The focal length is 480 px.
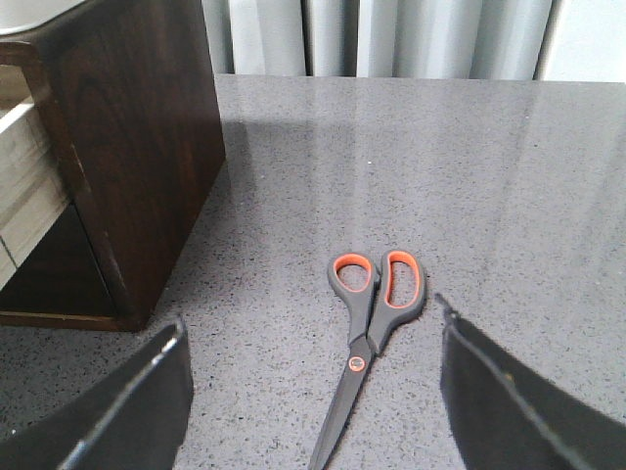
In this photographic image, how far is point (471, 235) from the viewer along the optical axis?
427 mm

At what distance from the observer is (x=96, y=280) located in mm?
315

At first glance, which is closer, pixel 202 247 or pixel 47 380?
pixel 47 380

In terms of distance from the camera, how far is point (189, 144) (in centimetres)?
42.1

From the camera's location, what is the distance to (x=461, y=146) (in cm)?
55.0

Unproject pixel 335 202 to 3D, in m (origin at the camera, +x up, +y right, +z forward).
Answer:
(0.022, 0.018, 0.472)

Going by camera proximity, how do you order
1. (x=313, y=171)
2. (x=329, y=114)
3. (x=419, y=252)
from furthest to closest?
(x=329, y=114), (x=313, y=171), (x=419, y=252)

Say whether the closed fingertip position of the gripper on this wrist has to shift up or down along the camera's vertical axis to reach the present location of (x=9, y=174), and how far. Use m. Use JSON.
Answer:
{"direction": "up", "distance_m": 0.055}

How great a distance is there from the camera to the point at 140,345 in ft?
1.114

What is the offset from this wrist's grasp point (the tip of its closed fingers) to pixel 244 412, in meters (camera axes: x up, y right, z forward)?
(-0.085, -0.046, 0.182)

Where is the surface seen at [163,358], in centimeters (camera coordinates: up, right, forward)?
(-2.7, -3.1, 9.7)

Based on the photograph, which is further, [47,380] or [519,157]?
[519,157]

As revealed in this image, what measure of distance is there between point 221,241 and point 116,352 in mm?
129

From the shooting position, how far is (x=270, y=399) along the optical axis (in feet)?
1.003

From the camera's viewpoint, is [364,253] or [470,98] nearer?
[364,253]

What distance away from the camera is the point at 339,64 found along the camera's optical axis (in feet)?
2.361

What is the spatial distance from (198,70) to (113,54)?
151 mm

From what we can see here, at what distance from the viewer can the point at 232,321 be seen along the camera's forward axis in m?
0.355

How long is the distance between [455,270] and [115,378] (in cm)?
34.0

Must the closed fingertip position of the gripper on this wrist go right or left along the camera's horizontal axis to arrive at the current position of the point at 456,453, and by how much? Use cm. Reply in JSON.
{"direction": "right", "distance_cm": 7.9}

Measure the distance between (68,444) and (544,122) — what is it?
24.68 inches

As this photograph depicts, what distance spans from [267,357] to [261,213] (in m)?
0.164

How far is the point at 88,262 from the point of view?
0.305 metres

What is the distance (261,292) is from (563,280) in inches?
9.40

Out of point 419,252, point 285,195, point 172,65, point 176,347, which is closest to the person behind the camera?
point 176,347

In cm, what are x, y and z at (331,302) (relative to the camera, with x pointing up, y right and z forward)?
(-6.0, 1.1, 36.9)

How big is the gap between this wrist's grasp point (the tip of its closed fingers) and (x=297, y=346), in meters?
0.227
